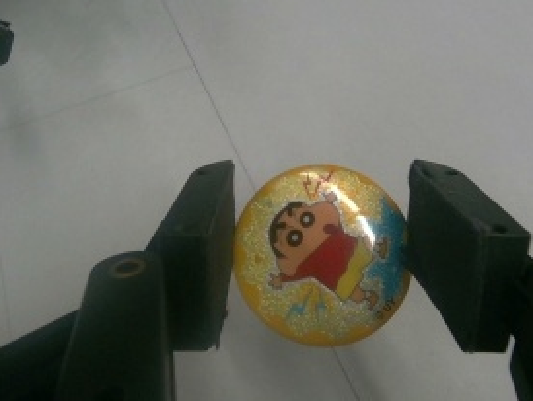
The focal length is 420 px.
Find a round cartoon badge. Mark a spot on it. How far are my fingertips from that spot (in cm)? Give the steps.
Where the fingertips would meet: at (318, 195), depth ≈ 11.2 cm
Round cartoon badge: at (321, 273), depth ≈ 8.3 cm
Ahead = object depth − fingertip depth = 8.3 − 11.2 = -2.9 cm
Right of the fingertips ≈ -0.2 cm
Down from the fingertips ≈ 1.4 cm
Straight-line distance = √(ahead² + right² + down²) = √((-2.9)² + (-0.2)² + 1.4²) = 3.2 cm
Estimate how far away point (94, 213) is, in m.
0.15
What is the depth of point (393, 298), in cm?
8.4
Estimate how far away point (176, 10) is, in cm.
20.8
